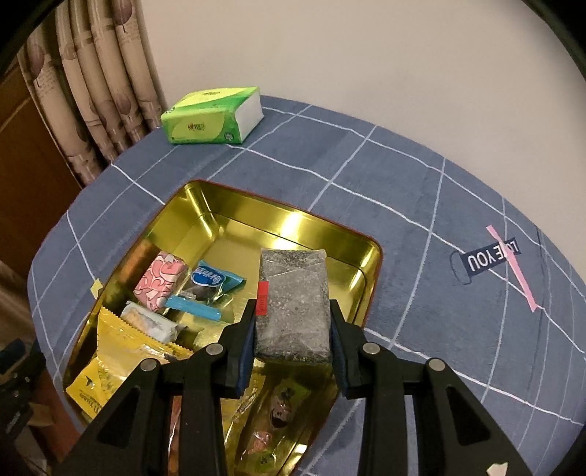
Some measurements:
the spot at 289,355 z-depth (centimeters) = 8.9
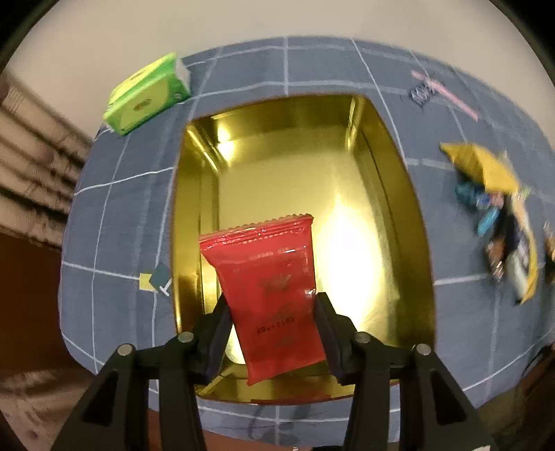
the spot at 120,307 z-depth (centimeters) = 18.9
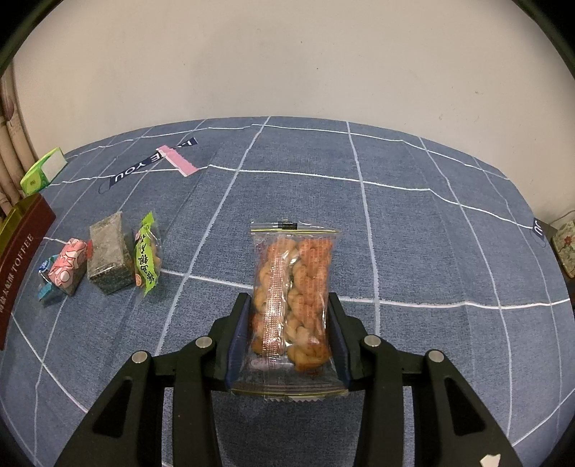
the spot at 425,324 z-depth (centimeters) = 11.4
